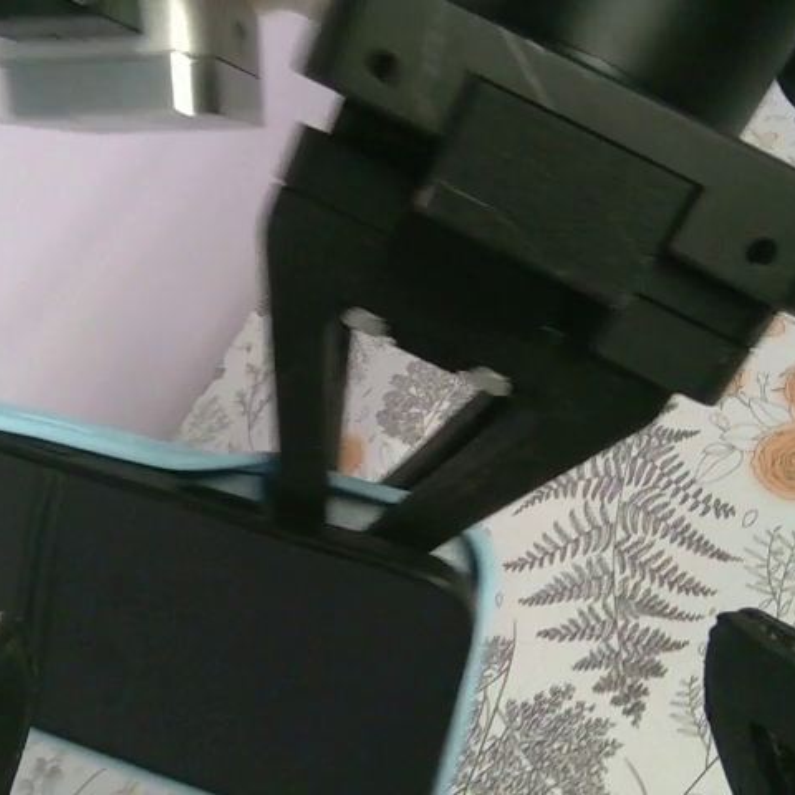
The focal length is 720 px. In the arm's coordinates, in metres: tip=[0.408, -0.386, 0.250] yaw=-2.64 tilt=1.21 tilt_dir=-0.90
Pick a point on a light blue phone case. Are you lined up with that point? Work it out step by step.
Light blue phone case: at (237, 471)
Spot straight below the gripper: below the image
Error right in the image: about -0.032 m
Error up in the image: about 0.046 m
Image right, in the arm's axes = (cos(yaw), sin(yaw)) = (cos(-2.64), sin(-2.64)) = (-0.877, -0.481)
Image up, in the arm's axes = (-sin(yaw), cos(yaw)) = (0.481, -0.877)
Move = error right * image right + error up * image up = -0.032 * (-0.877, -0.481) + 0.046 * (0.481, -0.877) = (0.050, -0.025) m
New position = tip + move = (0.408, -0.386) + (0.050, -0.025) = (0.458, -0.411) m
Distance to move = sqrt(0.050^2 + (-0.025)^2) = 0.056 m
Lined up (within 0.02 m)? 0.056 >= 0.02, so no
